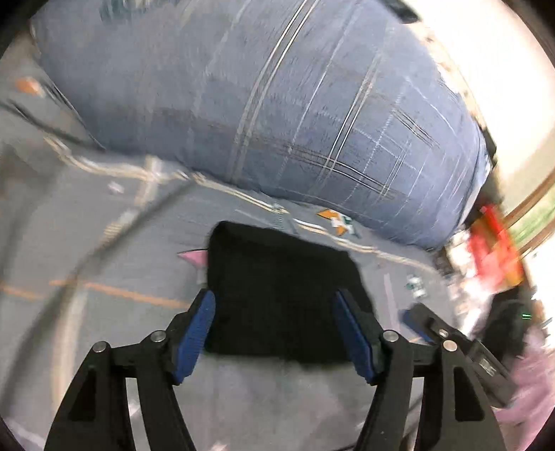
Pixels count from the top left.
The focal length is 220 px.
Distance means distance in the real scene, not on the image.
Say how far the spot at x=224, y=92 is from the spot at x=124, y=299.
=> 29.1 cm
What's the camera depth reading for the spot at x=124, y=299?
=> 17.0 cm
Depth check: is the spot at x=123, y=246 in front of the spot at x=224, y=92 from the camera's point of view? Answer yes or no.
=> Yes
What distance is the spot at x=352, y=410 from the camera at?
=> 20.7 cm
How far does the camera sit from the spot at x=223, y=89?
=> 26.3 cm
From the camera, how far is the spot at x=184, y=131?
=> 29.0 cm
How far into the scene is the spot at x=279, y=47, counting from the camera?
=> 24.1 cm
